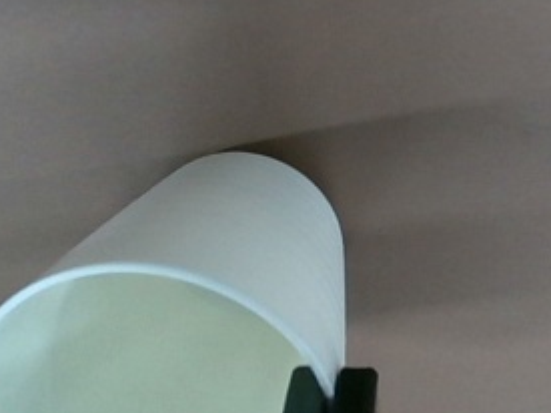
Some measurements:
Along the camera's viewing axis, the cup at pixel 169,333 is 212 millimetres out.
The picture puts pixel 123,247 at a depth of 151 millimetres.
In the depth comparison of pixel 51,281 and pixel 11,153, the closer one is pixel 51,281.
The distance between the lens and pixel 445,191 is 210 millimetres.
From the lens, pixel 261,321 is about 221 millimetres away.
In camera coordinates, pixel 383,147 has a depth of 207 millimetres.
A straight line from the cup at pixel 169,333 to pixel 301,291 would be 66 millimetres long.
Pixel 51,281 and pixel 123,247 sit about 14 millimetres from each other.
